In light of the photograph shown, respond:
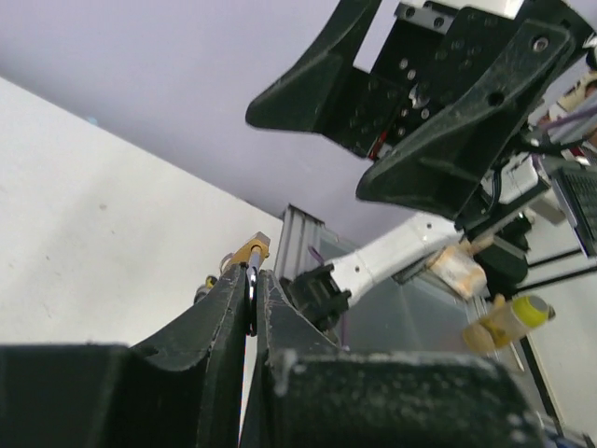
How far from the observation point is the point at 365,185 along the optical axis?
0.570ft

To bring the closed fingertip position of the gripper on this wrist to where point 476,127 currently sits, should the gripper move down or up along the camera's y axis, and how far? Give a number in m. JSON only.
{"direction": "up", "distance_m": 0.066}

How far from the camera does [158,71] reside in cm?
72.7

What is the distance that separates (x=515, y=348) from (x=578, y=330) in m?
0.367

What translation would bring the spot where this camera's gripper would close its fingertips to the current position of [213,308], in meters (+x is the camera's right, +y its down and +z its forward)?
(-0.004, 0.002, -0.049)

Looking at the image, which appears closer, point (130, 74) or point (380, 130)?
point (380, 130)

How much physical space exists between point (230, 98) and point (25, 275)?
17.99 inches

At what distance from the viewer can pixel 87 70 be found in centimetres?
73.4

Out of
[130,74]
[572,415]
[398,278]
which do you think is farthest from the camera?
[572,415]

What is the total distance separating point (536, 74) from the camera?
0.625 ft

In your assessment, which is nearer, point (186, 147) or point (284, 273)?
point (284, 273)

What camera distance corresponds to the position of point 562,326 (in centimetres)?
243.0

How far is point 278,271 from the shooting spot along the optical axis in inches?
29.94

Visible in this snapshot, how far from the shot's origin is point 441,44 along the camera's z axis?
23.1 cm

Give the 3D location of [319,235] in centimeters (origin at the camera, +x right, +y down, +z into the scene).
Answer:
(4.4, 2.6, 89.5)

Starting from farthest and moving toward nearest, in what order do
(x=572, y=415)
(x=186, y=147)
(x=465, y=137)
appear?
(x=572, y=415), (x=186, y=147), (x=465, y=137)

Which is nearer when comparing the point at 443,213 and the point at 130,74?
the point at 443,213

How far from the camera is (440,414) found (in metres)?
0.031

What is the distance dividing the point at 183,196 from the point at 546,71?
0.652m

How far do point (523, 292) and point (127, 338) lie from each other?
1774 millimetres

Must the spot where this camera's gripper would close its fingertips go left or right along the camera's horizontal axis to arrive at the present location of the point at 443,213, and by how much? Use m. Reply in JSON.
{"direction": "right", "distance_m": 0.093}

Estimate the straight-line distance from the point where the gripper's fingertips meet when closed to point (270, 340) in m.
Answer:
0.069

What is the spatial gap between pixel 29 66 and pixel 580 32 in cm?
86.0

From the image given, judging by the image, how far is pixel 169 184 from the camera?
2.484 ft

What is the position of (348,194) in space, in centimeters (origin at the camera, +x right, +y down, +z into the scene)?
(10.4, -6.2, 87.2)

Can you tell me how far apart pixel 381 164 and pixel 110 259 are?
1.737ft

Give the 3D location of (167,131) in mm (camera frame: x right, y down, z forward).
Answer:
(-267, -189, 804)
